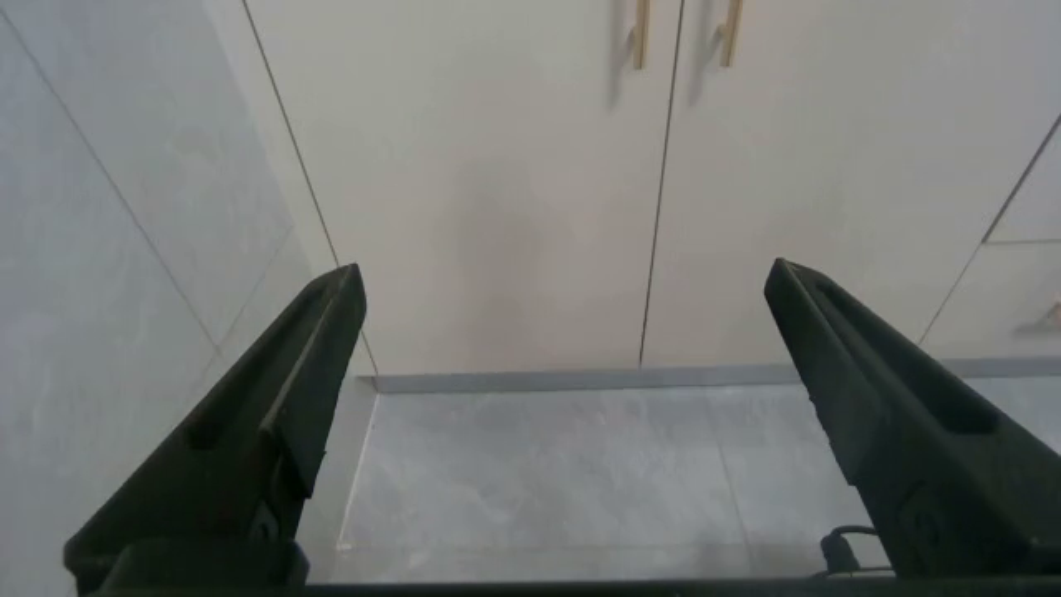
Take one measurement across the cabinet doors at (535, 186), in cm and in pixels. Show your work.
Real size ≈ 39.8 cm
Endpoints: (314, 186), (658, 186)
Size in the image = 658 - 314 = 344 px
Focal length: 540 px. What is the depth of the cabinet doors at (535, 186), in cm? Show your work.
Depth = focal length * real size / size in the image = 540 * 39.8 / 344 = 62.5 cm
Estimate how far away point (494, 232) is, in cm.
66.6
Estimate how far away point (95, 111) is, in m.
0.375
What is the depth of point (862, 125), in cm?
58.5
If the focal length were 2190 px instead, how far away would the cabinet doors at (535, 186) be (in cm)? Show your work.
Depth = focal length * real size / size in the image = 2190 * 39.8 / 344 = 253.4 cm
